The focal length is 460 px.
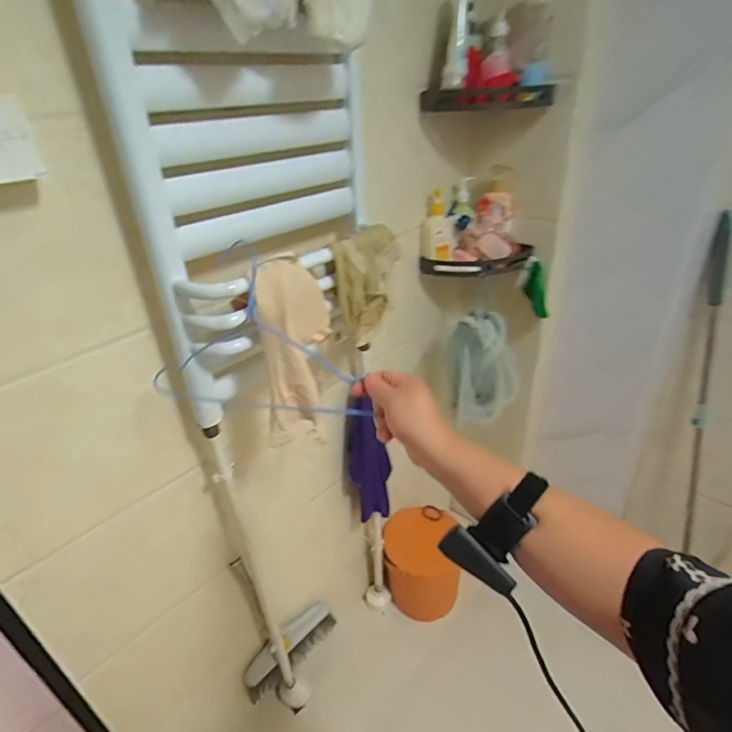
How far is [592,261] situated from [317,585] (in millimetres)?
1183

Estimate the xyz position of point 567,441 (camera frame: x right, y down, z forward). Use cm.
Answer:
(67.6, 25.5, 155.3)

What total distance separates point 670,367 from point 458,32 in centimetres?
100.7

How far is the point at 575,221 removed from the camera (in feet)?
3.470

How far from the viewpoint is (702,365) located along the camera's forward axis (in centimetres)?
123.7

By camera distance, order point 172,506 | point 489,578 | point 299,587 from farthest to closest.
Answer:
point 299,587
point 172,506
point 489,578

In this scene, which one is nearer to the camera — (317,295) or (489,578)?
(489,578)

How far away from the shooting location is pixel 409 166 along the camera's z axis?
123.2 cm

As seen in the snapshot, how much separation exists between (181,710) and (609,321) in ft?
4.827

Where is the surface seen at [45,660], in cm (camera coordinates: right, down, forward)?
(-54.6, 50.2, 78.9)

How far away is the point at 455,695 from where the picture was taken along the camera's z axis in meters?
1.352

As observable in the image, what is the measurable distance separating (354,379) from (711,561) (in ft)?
4.355

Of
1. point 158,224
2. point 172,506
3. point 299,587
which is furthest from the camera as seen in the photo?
point 299,587

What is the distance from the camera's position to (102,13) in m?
0.517

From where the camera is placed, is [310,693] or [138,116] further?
[310,693]

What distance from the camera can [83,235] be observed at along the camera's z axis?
0.640 meters

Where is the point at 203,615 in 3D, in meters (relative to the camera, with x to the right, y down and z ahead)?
(-0.404, 0.621, 1.153)

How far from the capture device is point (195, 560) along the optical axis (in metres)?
1.090

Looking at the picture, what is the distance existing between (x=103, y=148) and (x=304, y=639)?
1335 mm

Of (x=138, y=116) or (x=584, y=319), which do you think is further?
(x=584, y=319)

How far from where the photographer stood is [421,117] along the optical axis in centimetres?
110.1

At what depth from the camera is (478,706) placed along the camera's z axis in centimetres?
132.4

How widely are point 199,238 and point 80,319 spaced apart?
0.375 m
